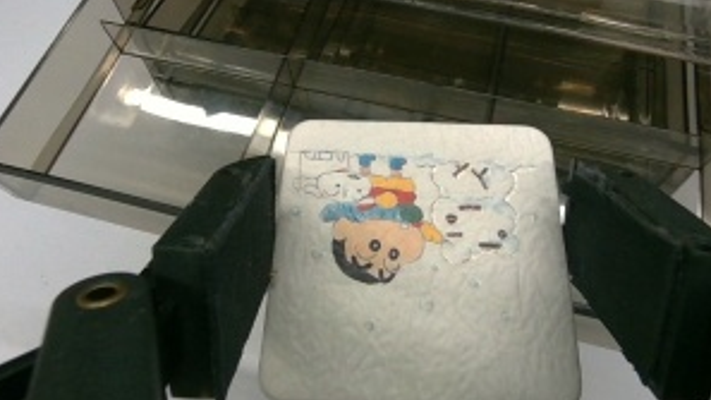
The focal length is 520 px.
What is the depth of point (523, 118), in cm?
16.8
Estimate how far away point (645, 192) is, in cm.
8.1
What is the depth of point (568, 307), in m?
0.088
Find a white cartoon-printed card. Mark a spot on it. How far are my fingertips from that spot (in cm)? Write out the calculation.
Where the fingertips would meet: at (416, 190), depth ≈ 11.2 cm
White cartoon-printed card: at (420, 310), depth ≈ 8.8 cm
Ahead = object depth − fingertip depth = 8.8 − 11.2 = -2.4 cm
Right of the fingertips ≈ -0.1 cm
Down from the fingertips ≈ 1.9 cm
Straight-line distance = √(ahead² + right² + down²) = √((-2.4)² + (-0.1)² + 1.9²) = 3.1 cm
